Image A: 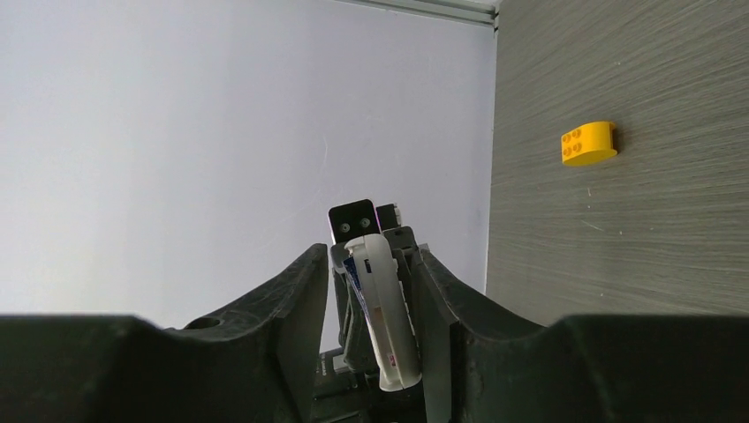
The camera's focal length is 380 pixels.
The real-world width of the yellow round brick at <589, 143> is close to 0.054m.
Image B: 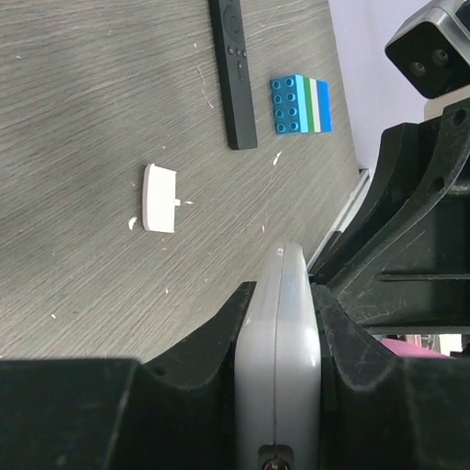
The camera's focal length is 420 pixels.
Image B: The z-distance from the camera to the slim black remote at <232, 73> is 0.394m.
